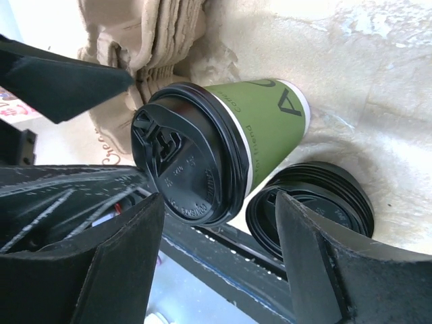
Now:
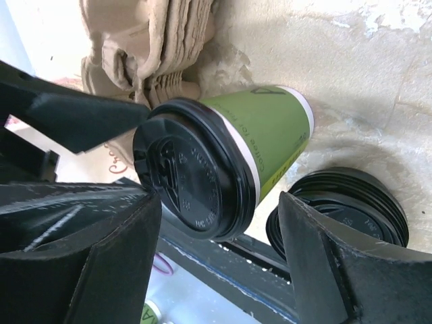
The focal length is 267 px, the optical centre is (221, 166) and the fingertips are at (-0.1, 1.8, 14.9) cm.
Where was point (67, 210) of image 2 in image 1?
[58, 194]
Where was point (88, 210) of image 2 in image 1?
[80, 194]
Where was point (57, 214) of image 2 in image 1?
[47, 199]
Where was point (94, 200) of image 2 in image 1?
[87, 182]
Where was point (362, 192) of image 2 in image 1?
[334, 184]
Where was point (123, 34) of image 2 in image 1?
[117, 27]
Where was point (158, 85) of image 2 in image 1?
[149, 77]
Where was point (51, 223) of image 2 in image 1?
[41, 209]
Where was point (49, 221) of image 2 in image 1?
[38, 207]
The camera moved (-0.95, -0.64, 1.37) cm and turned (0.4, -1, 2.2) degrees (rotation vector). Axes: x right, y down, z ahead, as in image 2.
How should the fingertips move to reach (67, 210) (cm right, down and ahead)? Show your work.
Same point in image 1: (58, 194)
Lens distortion: small
Corrected for the turn = (58, 194) rotated by (-0.4, 1, -2.2) degrees = (65, 202)
Parallax in y = 202 − 210 = -8 px, too small to triangulate
Depth ≈ 13.9 cm
Right of the camera = (x − centre x) × depth ÷ focal length = (67 − 221) × 13.9 ÷ 267 = -8.0 cm
Down from the camera = (y − centre y) × depth ÷ focal length = (210 − 166) × 13.9 ÷ 267 = 2.3 cm
From the fingertips = (right, down, depth) − fingertips = (-8.0, 2.3, 13.9) − (-0.1, 1.8, 14.9) = (-7.9, 0.5, -1.0) cm
Would closing now pinch that exact spot? no
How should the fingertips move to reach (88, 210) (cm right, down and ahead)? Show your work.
Same point in image 1: (80, 194)
Lens distortion: small
Corrected for the turn = (80, 194) rotated by (-0.4, 1, -2.2) degrees = (87, 201)
Parallax in y = 201 − 210 = -9 px, too small to triangulate
Depth ≈ 14.4 cm
Right of the camera = (x − centre x) × depth ÷ focal length = (88 − 221) × 14.4 ÷ 267 = -7.2 cm
Down from the camera = (y − centre y) × depth ÷ focal length = (210 − 166) × 14.4 ÷ 267 = 2.4 cm
From the fingertips = (right, down, depth) − fingertips = (-7.2, 2.4, 14.4) − (-0.1, 1.8, 14.9) = (-7.1, 0.6, -0.5) cm
Would closing now pinch that exact spot? no
